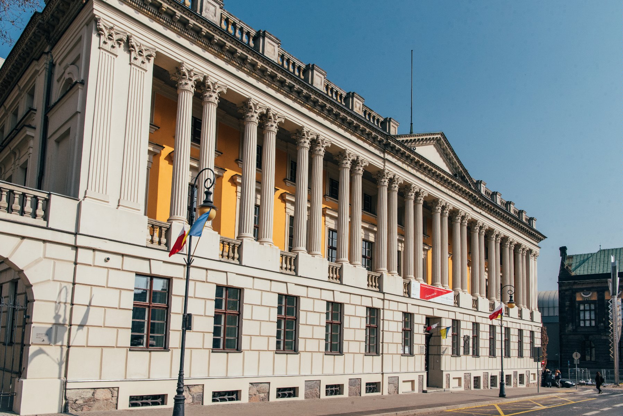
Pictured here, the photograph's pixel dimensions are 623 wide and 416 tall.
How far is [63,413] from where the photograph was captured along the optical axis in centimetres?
1648

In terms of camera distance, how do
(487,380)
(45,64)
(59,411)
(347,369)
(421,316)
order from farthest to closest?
(487,380) → (421,316) → (347,369) → (45,64) → (59,411)

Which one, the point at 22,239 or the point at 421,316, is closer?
the point at 22,239

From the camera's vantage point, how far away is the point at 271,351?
2402cm

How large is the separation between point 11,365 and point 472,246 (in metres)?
33.2

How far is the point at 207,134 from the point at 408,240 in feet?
54.1

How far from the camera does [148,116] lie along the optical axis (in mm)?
20641

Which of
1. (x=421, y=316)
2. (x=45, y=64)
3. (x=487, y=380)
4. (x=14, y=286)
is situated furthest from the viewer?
(x=487, y=380)

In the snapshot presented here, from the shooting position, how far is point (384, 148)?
110 ft

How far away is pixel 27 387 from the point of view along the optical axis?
15977mm

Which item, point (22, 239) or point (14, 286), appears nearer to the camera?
point (22, 239)

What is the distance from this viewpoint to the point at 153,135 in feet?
77.8

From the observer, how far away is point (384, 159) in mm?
33656

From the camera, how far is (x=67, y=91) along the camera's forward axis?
65.9 feet

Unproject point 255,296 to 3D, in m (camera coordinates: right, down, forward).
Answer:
(-2.26, 3.61, 23.58)

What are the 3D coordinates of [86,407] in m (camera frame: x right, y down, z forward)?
(-6.67, 5.90, 17.20)

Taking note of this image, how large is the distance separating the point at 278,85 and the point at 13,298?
13805 millimetres

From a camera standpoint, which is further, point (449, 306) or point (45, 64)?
point (449, 306)

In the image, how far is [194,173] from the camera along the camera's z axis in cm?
2478

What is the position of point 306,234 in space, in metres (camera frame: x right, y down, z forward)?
(-0.25, 1.33, 29.42)

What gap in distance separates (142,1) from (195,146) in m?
6.68

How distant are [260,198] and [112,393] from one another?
10.8 m

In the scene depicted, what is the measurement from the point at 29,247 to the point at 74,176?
2932mm
